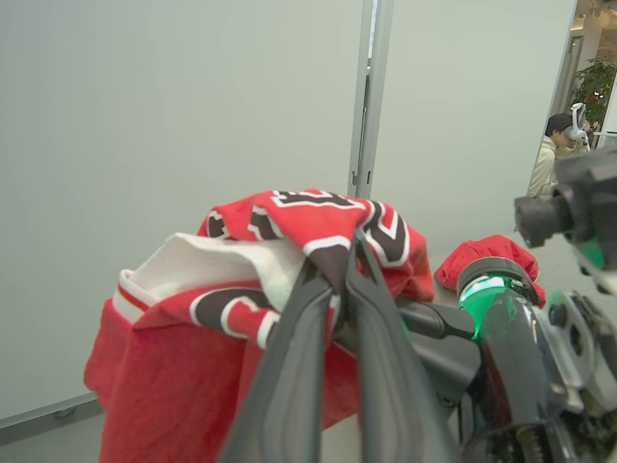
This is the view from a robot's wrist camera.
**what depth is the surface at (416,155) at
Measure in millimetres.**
It's about 912 millimetres away.

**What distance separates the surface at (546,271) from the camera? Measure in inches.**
Close to 23.3 inches.

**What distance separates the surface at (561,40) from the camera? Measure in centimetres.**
I'd estimate 109.9 centimetres.

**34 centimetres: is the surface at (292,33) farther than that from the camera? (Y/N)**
Y

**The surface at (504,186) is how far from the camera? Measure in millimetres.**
Its depth is about 1227 millimetres.

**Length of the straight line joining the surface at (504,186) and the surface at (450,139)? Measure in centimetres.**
Around 45.4 centimetres, point to point.

